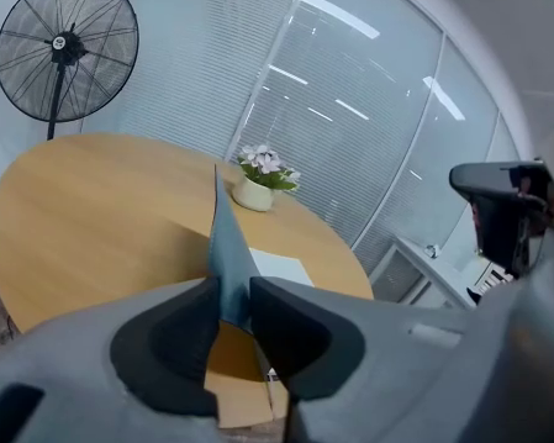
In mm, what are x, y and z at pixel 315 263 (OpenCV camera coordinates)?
(91, 99, 452)

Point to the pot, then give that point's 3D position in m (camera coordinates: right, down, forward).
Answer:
[258, 191], at (-0.051, -0.083, 0.520)

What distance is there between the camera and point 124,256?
0.182 meters

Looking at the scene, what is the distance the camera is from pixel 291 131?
1.016 m

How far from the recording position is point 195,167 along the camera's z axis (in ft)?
2.033

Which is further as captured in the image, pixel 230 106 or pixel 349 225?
pixel 349 225

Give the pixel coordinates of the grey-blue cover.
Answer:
(225, 235)

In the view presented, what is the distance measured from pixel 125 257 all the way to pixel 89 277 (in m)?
0.052

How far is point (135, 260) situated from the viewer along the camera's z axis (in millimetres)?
188

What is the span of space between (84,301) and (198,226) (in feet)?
0.748

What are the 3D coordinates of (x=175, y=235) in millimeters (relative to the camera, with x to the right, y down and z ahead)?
(-160, 26, 272)

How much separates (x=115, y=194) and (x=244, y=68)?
3.197 feet

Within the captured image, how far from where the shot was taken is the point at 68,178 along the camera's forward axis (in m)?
0.197

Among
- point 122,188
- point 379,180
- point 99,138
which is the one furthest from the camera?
point 379,180

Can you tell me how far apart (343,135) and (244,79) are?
0.676 metres

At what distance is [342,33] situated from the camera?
783 millimetres

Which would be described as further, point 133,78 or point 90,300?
point 133,78

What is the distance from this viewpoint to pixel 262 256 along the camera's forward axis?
0.352 m

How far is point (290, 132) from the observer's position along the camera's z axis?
1017 mm
